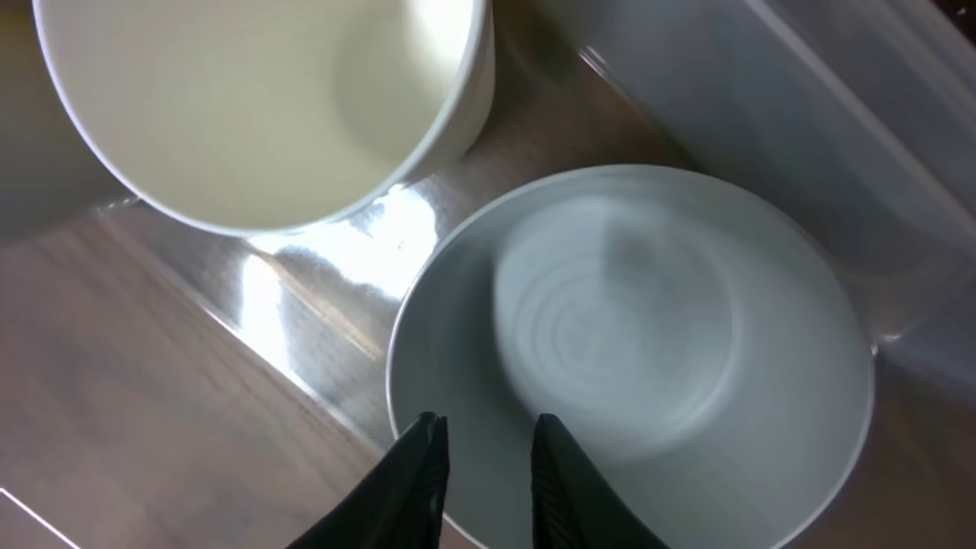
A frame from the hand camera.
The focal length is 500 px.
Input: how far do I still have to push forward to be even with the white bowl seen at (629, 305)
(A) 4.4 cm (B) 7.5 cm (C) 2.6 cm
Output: B
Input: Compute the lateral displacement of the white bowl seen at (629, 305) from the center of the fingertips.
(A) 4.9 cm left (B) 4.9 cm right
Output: B
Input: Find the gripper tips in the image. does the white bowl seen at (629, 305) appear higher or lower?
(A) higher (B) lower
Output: A
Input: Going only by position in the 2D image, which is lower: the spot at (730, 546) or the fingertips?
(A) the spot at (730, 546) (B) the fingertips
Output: A
